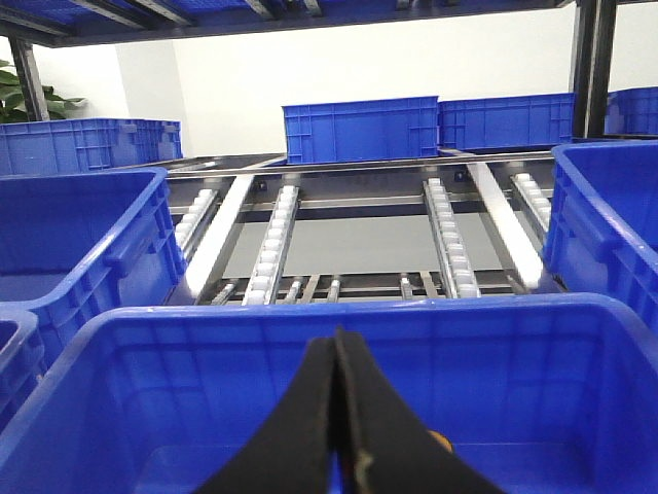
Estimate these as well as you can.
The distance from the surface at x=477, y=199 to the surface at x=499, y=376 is 56 cm.
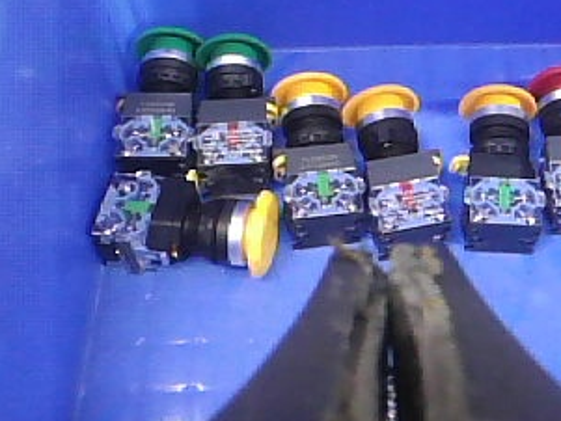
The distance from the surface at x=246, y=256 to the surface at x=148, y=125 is 8 cm.
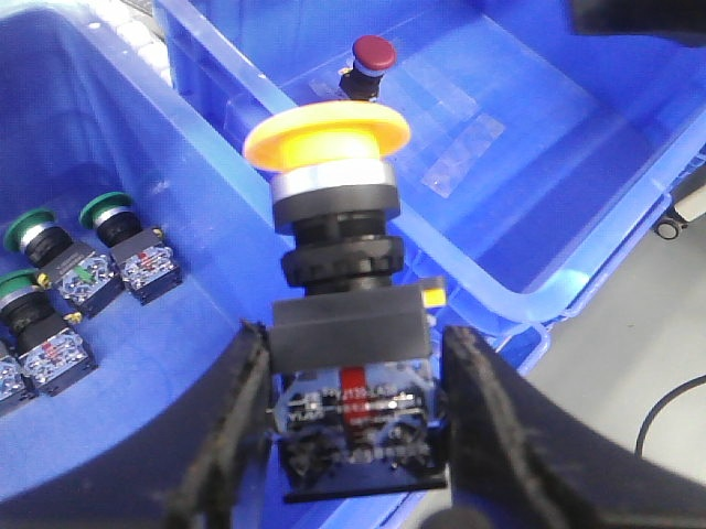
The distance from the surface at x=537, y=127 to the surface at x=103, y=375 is 47 cm.
